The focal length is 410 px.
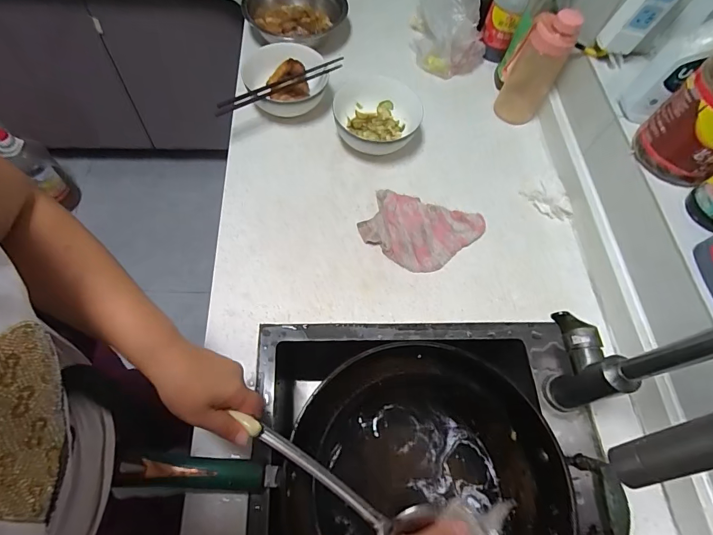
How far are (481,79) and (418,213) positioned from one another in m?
0.387

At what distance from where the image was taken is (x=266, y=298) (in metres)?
0.581

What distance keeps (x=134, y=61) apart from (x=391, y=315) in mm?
1270

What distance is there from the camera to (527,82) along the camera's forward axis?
74.6 cm

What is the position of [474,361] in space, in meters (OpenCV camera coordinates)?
(0.155, 0.124, 0.557)

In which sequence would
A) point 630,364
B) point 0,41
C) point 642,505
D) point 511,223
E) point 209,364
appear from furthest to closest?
point 0,41
point 511,223
point 642,505
point 630,364
point 209,364

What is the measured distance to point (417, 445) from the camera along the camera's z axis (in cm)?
58.4

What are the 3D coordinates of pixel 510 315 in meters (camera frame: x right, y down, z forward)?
(0.223, 0.069, 0.615)

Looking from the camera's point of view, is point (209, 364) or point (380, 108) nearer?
point (209, 364)

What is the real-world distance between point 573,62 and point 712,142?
0.918 ft

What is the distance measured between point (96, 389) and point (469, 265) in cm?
51.1

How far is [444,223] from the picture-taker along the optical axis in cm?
63.6

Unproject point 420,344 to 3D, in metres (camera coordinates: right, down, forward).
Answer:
(0.087, 0.105, 0.570)

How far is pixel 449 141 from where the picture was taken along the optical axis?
72.6 cm

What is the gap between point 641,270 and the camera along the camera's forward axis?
1.986ft

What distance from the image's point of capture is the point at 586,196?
2.175 ft

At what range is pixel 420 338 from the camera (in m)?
0.579

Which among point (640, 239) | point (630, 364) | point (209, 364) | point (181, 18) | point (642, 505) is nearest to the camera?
point (209, 364)

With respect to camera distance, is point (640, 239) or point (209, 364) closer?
point (209, 364)

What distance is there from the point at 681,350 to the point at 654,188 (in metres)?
0.292

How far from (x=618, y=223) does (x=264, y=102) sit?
582 mm

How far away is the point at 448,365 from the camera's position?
0.565 m

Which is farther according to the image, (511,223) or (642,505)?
(511,223)
